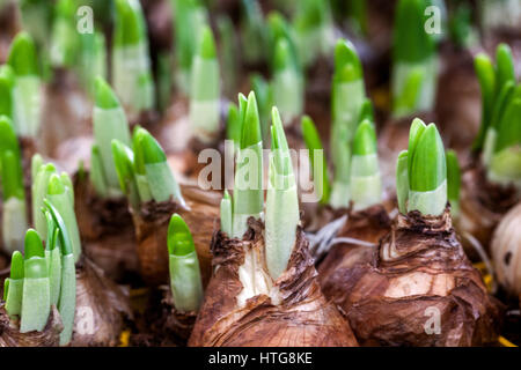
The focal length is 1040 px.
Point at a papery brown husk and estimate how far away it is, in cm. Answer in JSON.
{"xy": [416, 289], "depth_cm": 33.2}
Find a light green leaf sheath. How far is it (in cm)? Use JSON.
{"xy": [280, 202], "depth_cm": 31.7}
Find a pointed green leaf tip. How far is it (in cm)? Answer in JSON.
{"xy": [428, 161], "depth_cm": 32.0}
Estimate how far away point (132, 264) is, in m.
0.402
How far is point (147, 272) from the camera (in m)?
0.383
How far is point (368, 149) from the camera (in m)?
0.352
